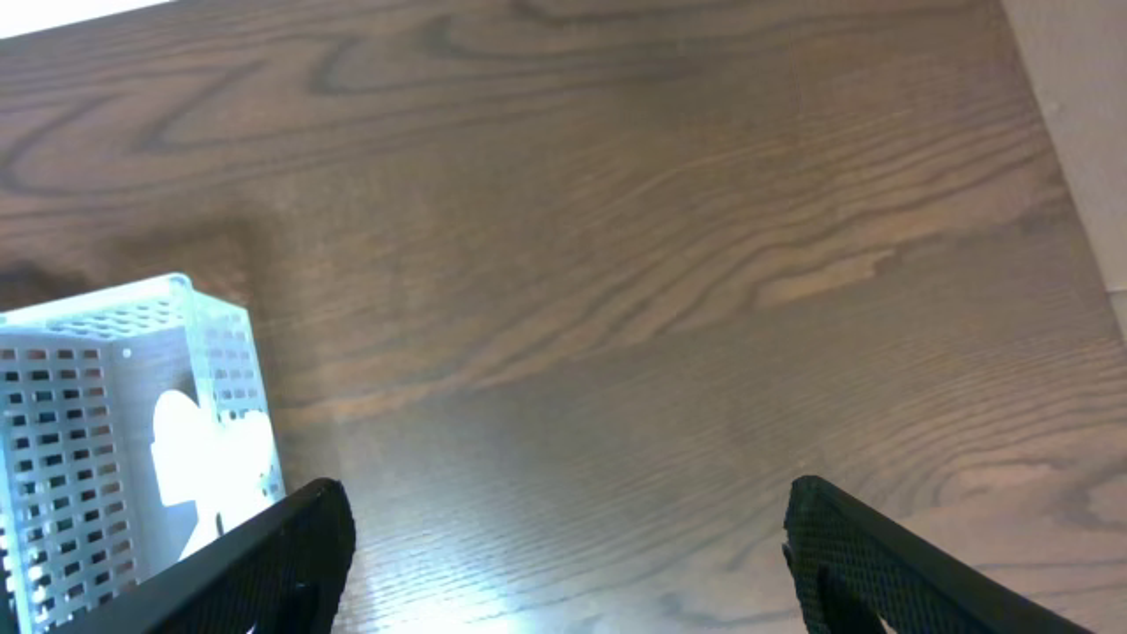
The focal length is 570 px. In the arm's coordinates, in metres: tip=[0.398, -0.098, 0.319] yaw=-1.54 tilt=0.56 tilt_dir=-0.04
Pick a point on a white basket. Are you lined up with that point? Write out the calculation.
White basket: at (138, 340)
Spot straight below the gripper: (540, 420)
Offset right in the picture ~ -0.292 m
Offset up in the picture ~ 0.055 m
Picture right, in the arm's axes = (cos(yaw), sin(yaw)) = (cos(-1.54), sin(-1.54)) = (0.031, -1.000)
Picture up, in the arm's axes = (-sin(yaw), cos(yaw)) = (1.000, 0.031)
Move = offset right * picture right + offset up * picture up = -0.292 * (0.031, -1.000) + 0.055 * (1.000, 0.031) = (0.046, 0.294) m
New position = tip + move = (0.398, -0.098) + (0.046, 0.294) = (0.444, 0.196) m
Length of the move = sqrt(0.046**2 + 0.294**2) = 0.298 m
Lined up (within 0.02 m)? 0.298 >= 0.02, so no
